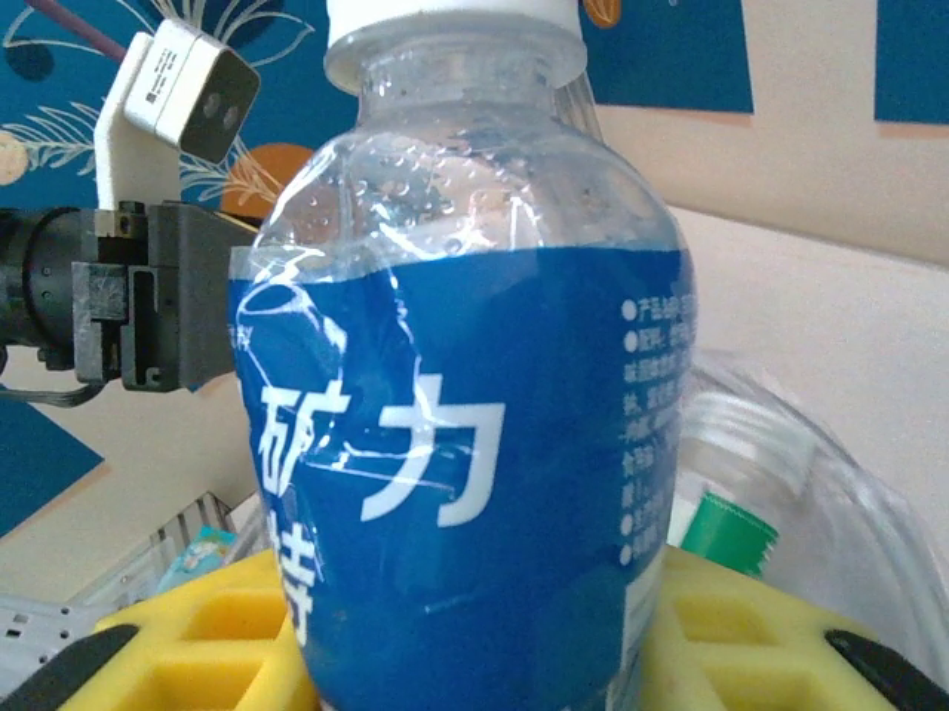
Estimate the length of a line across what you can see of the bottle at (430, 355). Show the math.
Real size ~ 4.9 cm
Opposite edges: (235, 355), (690, 355)
Apparent size = 690 - 235 = 455 px
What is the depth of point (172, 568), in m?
0.67
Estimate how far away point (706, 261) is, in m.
0.69
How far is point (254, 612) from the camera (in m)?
0.07
